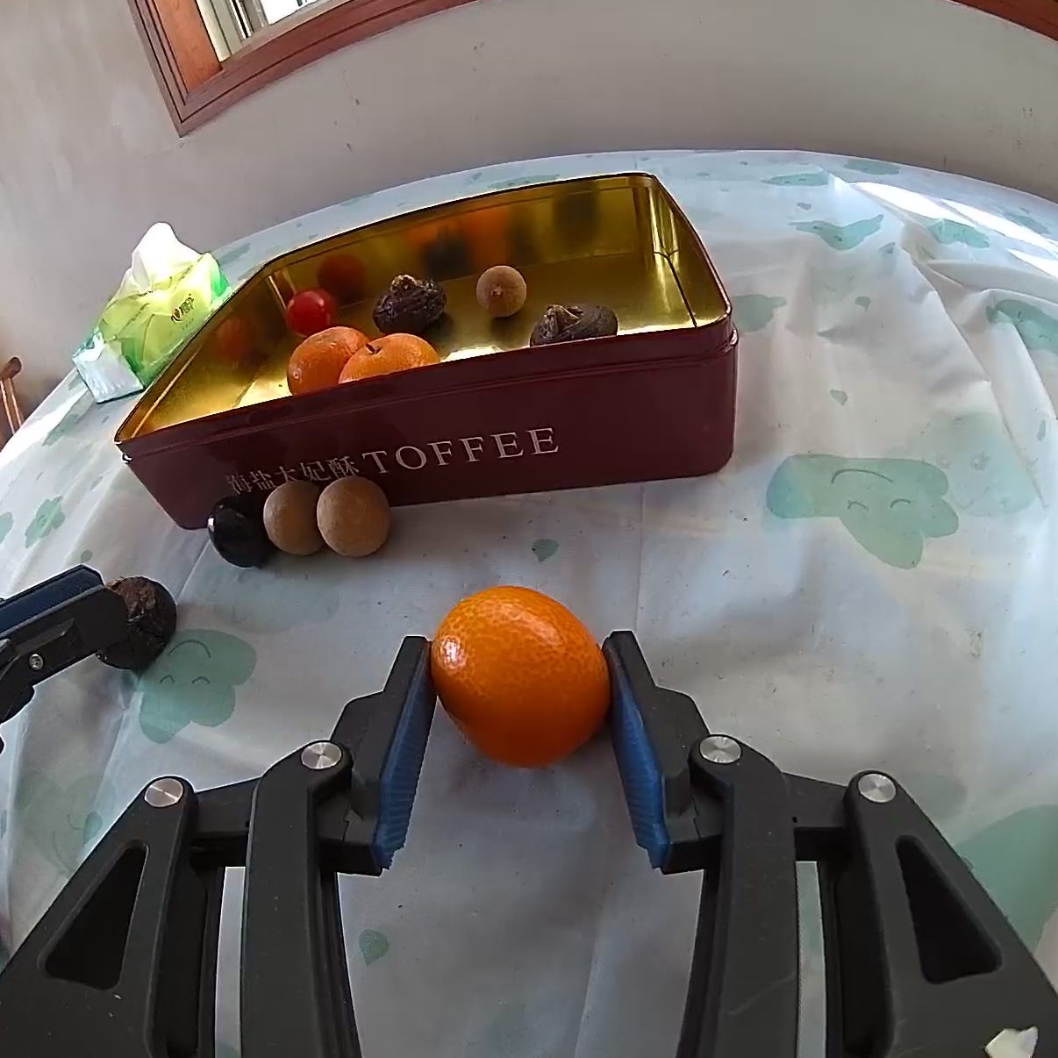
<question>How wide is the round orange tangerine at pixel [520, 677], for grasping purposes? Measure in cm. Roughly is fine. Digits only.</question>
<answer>3</answer>
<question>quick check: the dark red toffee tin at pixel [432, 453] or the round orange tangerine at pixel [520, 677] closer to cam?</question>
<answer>round orange tangerine</answer>
